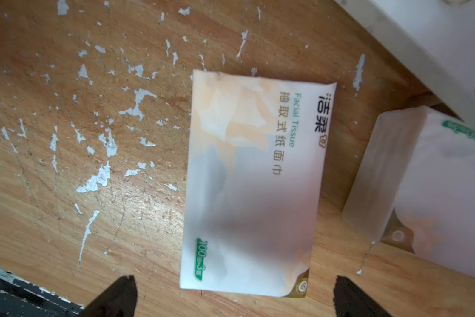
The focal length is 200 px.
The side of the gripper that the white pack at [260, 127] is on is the right.
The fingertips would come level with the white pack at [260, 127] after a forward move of 6 centimeters.
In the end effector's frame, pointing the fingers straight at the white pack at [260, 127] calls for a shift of 1 centimeter to the right and 6 centimeters up.
